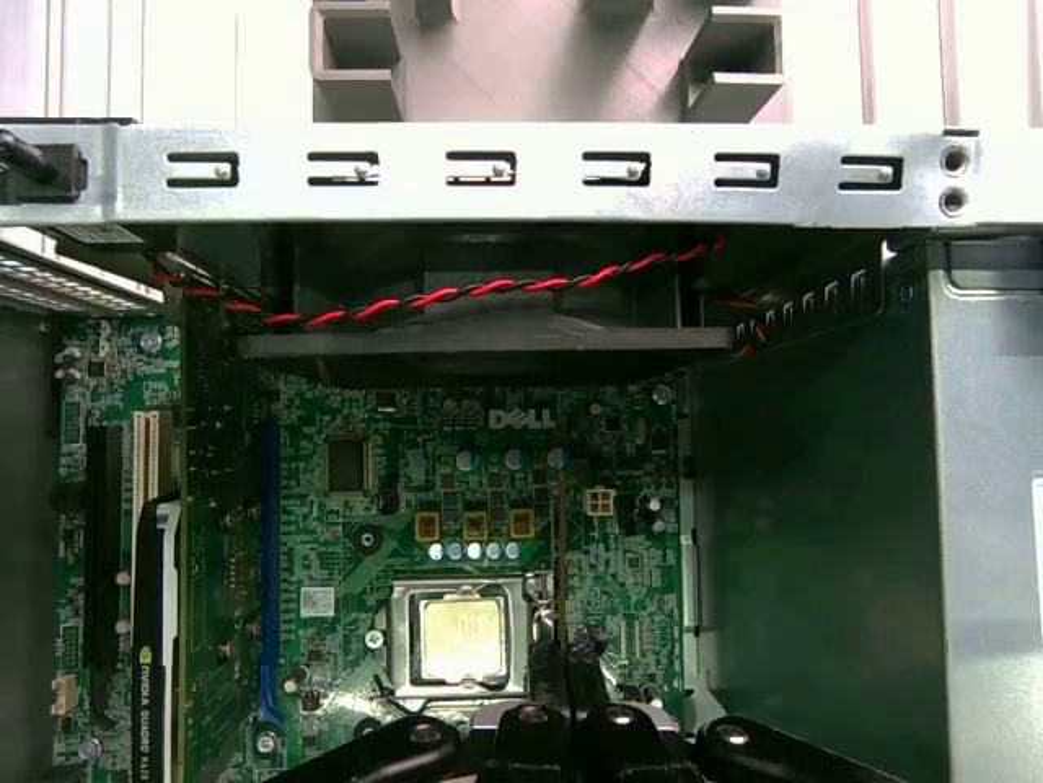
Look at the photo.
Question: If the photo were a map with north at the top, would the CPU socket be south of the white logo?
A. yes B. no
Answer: A. yes

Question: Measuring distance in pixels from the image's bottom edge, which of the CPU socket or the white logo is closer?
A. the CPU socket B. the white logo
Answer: A. the CPU socket

